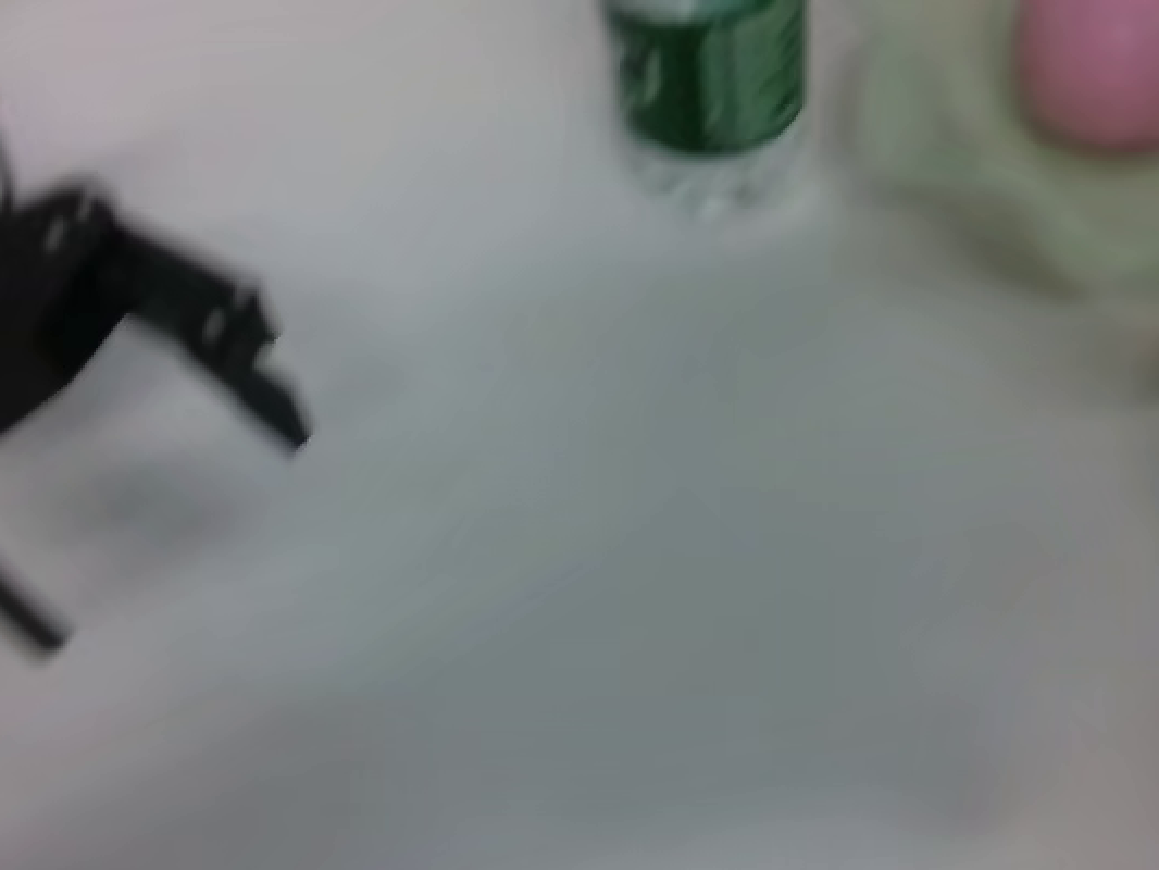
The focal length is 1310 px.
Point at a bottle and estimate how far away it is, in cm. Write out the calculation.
Pixel: (714, 70)
Edge pixels: (622, 108), (803, 108)
Span in the image = 803 - 622 = 181 px
Real span: about 5.3 cm
Distance = focal length * real span / span in the image = 1310 * 5.3 / 181 = 38.4 cm
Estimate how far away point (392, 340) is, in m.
0.408
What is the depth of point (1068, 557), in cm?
35.3
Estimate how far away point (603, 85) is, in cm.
45.1
